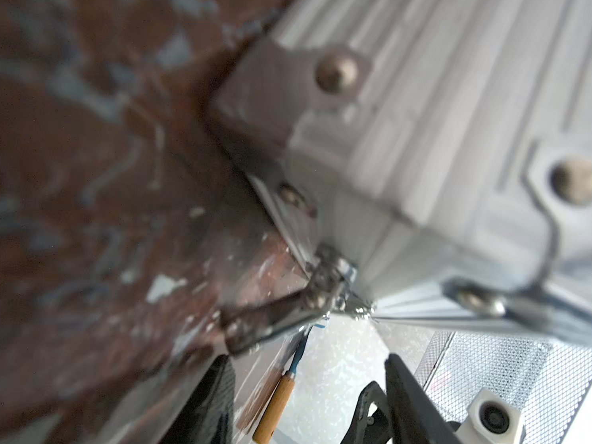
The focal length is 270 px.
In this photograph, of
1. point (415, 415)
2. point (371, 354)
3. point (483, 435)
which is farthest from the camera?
point (371, 354)

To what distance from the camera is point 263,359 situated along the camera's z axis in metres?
0.19

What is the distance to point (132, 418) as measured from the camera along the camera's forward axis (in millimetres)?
68

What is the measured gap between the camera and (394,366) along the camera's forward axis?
0.08 metres

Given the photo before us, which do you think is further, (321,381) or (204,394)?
(321,381)

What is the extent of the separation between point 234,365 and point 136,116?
0.11m

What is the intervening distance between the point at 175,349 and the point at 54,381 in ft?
0.10

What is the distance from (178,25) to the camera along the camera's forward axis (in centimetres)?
3.5

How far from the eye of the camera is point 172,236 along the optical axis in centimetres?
4.9

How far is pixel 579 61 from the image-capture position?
0.115 feet

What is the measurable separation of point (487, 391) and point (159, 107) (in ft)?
1.01

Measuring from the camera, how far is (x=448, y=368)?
470 millimetres

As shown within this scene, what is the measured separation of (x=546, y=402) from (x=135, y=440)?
62.9 centimetres

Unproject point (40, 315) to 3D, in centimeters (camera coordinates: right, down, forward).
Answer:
(-3.0, 1.0, 3.5)

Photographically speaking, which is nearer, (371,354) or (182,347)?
(182,347)

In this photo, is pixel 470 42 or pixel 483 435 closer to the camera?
pixel 470 42

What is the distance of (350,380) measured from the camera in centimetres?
52.4

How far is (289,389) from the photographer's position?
39.9 centimetres

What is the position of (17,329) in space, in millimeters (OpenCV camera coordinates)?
(-31, 11, 34)

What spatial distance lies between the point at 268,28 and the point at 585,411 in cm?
71.2

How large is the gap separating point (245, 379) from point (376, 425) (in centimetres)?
13.7

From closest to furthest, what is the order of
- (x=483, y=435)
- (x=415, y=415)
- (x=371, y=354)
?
(x=415, y=415) < (x=483, y=435) < (x=371, y=354)

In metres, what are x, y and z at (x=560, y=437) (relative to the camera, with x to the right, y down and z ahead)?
(0.454, 0.347, 0.414)
